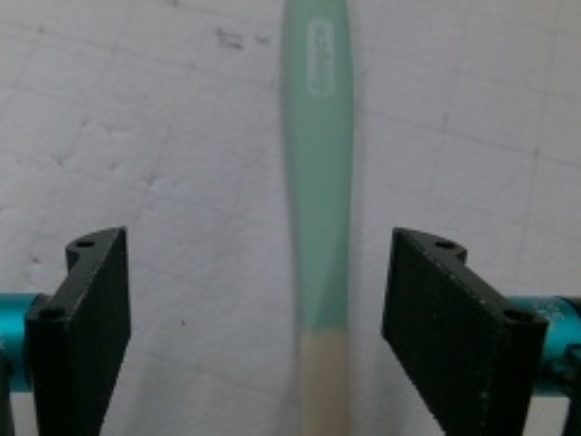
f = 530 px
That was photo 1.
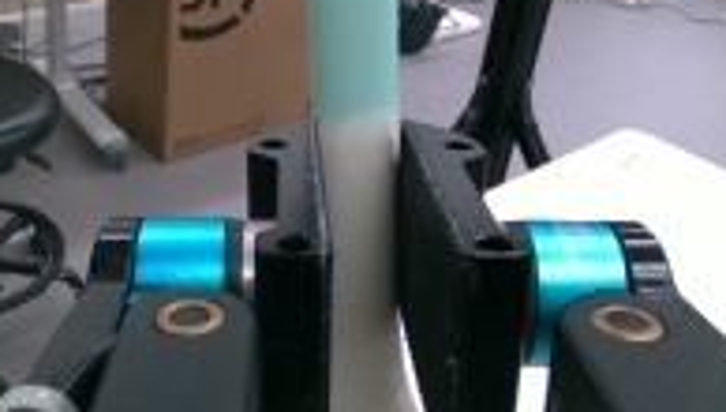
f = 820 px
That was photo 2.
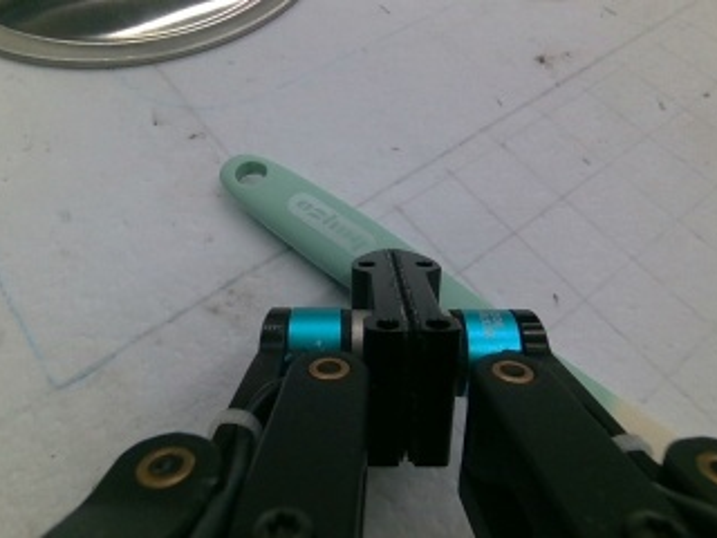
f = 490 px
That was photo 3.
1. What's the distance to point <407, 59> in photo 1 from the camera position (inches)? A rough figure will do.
6
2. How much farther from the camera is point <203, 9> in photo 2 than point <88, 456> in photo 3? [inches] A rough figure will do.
66
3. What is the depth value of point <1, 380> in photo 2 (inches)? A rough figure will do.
50
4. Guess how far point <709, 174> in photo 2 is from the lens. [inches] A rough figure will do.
33
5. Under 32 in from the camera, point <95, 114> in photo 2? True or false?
False.
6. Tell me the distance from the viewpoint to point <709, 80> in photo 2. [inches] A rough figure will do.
115
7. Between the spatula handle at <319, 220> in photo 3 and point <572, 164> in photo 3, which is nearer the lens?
spatula handle at <319, 220> in photo 3
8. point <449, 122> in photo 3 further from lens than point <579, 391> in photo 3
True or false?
True.
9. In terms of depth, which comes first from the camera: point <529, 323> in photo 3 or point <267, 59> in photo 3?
point <529, 323> in photo 3
